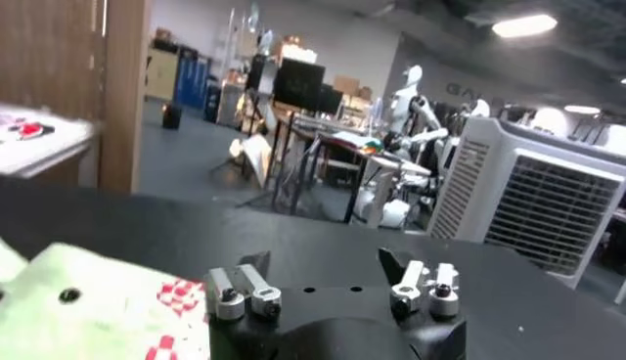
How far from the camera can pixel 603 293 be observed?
297.5 cm

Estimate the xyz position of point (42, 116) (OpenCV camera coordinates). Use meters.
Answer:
(-0.741, -0.175, 0.870)

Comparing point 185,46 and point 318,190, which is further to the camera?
point 185,46

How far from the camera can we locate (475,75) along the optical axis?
7056 millimetres

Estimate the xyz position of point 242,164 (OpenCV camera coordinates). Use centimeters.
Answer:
(-81.0, -18.1, 365.1)

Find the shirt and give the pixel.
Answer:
[89,306]

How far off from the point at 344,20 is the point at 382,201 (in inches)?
242.86

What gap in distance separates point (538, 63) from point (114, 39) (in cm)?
824.5

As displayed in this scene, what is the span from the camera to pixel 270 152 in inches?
139.33

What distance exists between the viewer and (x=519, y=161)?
1251 millimetres

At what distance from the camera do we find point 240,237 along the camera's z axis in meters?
0.550

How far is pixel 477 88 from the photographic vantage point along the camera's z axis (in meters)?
7.077

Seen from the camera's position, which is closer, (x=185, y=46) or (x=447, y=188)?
(x=447, y=188)

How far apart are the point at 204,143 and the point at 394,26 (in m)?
5.009

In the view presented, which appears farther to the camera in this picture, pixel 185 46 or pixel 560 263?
pixel 185 46

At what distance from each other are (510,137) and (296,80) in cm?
145.9

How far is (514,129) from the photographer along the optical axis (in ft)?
4.581

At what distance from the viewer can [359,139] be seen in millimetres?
2123
